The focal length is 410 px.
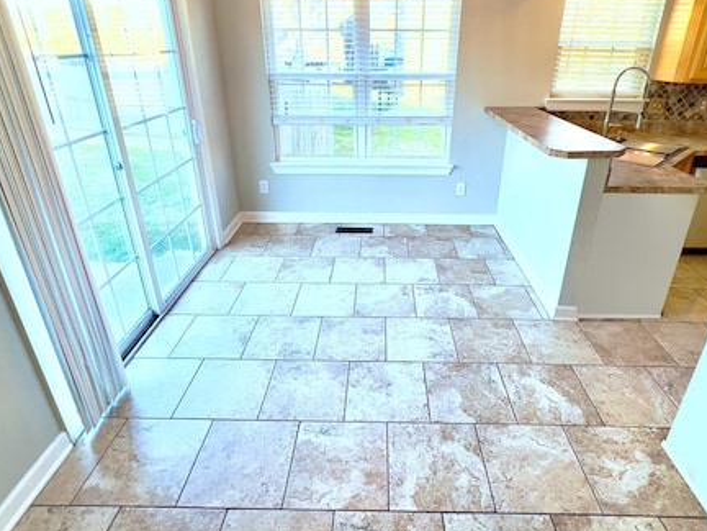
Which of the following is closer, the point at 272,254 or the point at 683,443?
the point at 683,443

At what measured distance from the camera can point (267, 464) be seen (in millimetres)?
1822

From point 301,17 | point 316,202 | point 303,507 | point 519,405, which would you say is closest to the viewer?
point 303,507

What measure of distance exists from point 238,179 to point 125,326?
5.87 ft

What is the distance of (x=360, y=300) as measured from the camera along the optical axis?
2.82 meters

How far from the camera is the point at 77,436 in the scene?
6.35ft

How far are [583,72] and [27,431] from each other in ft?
13.6

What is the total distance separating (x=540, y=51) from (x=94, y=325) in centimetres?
355

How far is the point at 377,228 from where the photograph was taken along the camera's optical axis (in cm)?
385

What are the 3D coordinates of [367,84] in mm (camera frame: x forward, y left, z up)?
(3382, -125, 1551)

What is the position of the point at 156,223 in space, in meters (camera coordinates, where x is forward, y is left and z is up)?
(2.67, 1.23, 0.28)

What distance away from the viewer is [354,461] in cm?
181

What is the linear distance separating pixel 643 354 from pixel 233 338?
92.1 inches

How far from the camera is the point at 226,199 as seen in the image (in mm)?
3643

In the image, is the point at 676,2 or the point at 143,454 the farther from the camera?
the point at 676,2

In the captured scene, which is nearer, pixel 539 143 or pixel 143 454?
pixel 143 454

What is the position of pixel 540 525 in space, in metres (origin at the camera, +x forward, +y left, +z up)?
(1.56, -0.68, -0.92)

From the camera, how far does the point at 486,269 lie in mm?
3157

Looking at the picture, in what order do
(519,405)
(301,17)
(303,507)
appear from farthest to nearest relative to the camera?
1. (301,17)
2. (519,405)
3. (303,507)

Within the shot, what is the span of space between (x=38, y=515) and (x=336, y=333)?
56.8 inches

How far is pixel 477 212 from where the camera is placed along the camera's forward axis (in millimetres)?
3865

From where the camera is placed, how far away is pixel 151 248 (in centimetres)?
260

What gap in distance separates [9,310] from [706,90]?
4733mm
